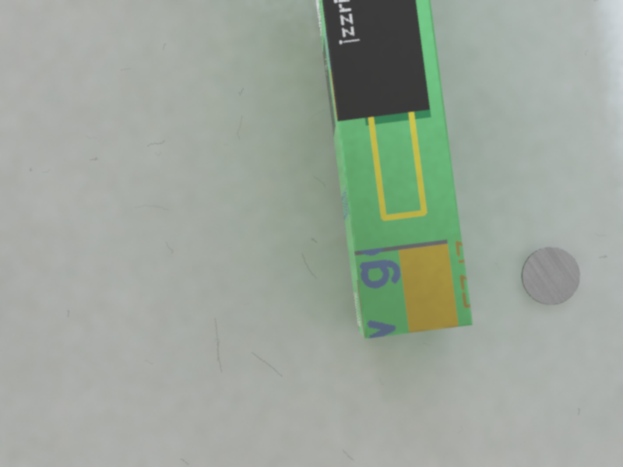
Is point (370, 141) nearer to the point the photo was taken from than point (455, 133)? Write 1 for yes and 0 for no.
1
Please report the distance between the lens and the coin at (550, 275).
about 24.9 inches
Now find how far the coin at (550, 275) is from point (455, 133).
about 2.6 inches
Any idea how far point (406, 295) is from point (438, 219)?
about 1.1 inches
